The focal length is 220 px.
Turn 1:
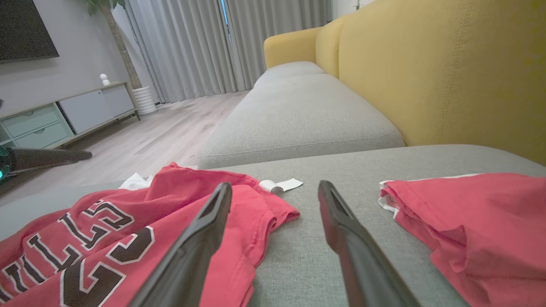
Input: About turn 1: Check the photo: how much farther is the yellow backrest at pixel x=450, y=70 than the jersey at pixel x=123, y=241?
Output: The yellow backrest at pixel x=450, y=70 is farther by 21.7 centimeters.
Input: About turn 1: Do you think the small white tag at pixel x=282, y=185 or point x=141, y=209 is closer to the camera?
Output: point x=141, y=209
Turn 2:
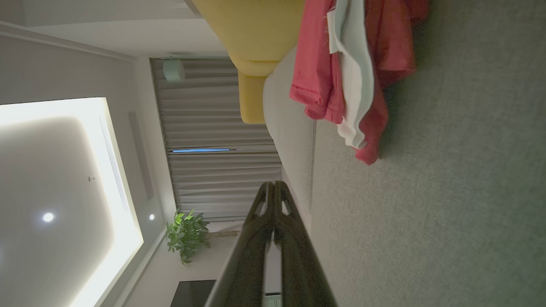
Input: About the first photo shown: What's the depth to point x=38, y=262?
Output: The depth is 18.5 centimeters.
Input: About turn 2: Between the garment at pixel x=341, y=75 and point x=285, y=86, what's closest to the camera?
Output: Looks like the garment at pixel x=341, y=75.
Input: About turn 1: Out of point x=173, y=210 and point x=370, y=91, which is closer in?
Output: Point x=173, y=210 is in front.
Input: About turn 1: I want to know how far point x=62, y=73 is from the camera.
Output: Looks like 218.8 centimeters.
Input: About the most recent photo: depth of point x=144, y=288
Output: Estimated at 270.1 centimeters.
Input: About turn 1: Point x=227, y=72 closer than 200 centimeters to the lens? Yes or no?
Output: No.
